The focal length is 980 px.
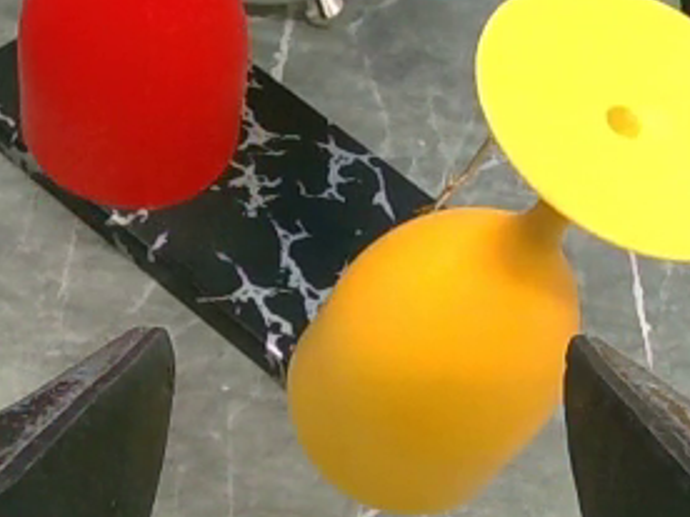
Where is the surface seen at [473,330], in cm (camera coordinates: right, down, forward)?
(3.5, 1.9, 26.1)

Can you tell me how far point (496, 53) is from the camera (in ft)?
0.681

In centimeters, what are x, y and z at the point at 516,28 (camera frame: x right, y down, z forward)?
(3.8, -5.1, 21.3)

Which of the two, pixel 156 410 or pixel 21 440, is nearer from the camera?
pixel 21 440

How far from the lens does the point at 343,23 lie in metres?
0.632

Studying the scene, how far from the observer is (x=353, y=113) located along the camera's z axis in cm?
58.6

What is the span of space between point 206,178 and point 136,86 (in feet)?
0.180

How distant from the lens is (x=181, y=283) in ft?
1.535

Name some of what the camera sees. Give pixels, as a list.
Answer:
- yellow glass (441, 350)

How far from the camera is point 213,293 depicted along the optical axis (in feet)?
1.526

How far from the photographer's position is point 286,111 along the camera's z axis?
546mm

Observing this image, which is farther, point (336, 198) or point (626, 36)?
point (336, 198)

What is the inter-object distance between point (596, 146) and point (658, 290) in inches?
15.40

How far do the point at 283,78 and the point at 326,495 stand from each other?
26.0 centimetres

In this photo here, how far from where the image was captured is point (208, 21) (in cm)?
30.5

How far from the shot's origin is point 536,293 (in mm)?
259

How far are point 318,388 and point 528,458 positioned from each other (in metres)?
0.206

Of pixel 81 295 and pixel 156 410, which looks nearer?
pixel 156 410
